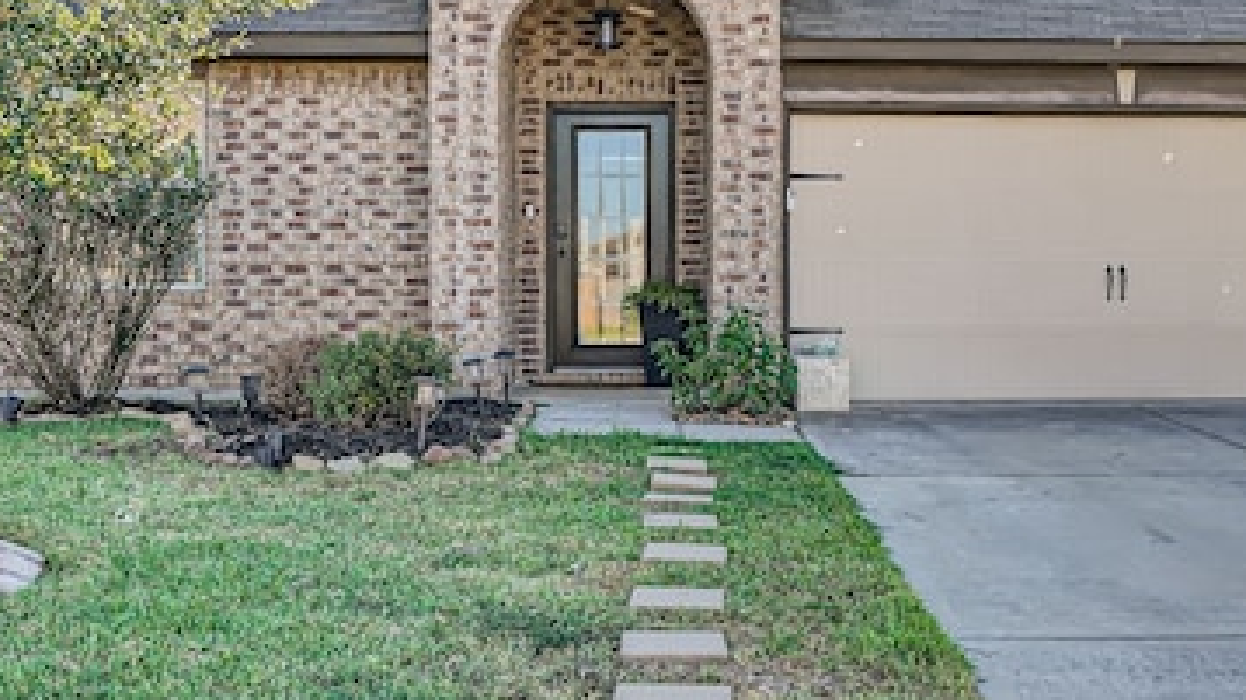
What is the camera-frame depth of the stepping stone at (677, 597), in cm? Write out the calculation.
Edges: (630, 597), (724, 600)
Physical size across the line of sight ≈ 31.5 cm
Size in the image = sqrt((724 - 630)^2 + (600 - 597)^2) = 94 px
Focal length ≈ 1230 px
Depth = focal length * physical size / size in the image = 1230 * 31.5 / 94 = 412.2 cm
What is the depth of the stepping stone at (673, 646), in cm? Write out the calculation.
Edges: (618, 646), (728, 646)
Physical size across the line of sight ≈ 32.1 cm
Size in the image = 728 - 618 = 110 px
Depth = focal length * physical size / size in the image = 1230 * 32.1 / 110 = 358.9 cm
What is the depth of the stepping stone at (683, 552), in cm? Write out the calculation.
Edges: (642, 550), (727, 555)
Physical size across the line of sight ≈ 32.9 cm
Size in the image = sqrt((727 - 642)^2 + (555 - 550)^2) = 85 px
Depth = focal length * physical size / size in the image = 1230 * 32.9 / 85 = 476.1 cm
